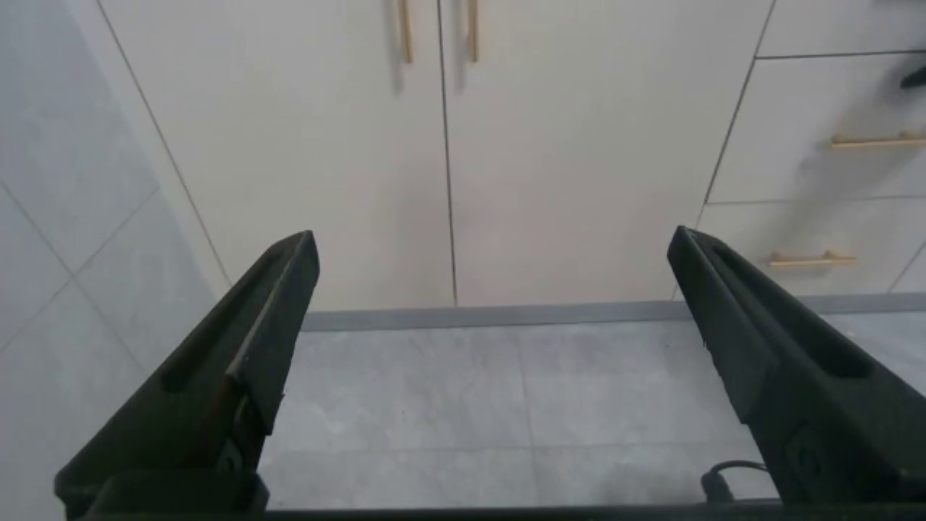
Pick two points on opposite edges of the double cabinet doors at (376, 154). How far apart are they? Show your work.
Real size ≈ 82.8 cm
Edge pixels: (172, 154), (719, 154)
Size in pixels = 719 - 172 = 547 px
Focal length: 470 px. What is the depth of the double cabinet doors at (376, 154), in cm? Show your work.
Distance = focal length · real size / size in pixels = 470 · 82.8 / 547 = 71.1 cm
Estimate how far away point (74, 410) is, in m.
0.551
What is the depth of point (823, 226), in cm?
83.2
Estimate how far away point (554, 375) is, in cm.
95.1
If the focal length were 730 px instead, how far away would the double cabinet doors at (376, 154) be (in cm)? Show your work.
Distance = focal length · real size / size in pixels = 730 · 82.8 / 547 = 110.5 cm
